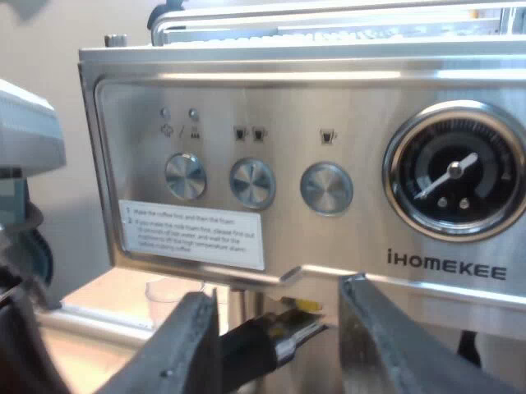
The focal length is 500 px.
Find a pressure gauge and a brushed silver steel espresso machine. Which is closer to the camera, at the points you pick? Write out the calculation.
Pressure gauge: pixel (455, 163), depth ≈ 16.8 cm
Brushed silver steel espresso machine: pixel (288, 149), depth ≈ 18.9 cm
Compare the depths: 16.8 < 18.9
Closer to the camera: pressure gauge
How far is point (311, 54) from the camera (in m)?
0.175
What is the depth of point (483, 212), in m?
0.169
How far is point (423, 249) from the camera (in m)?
0.180
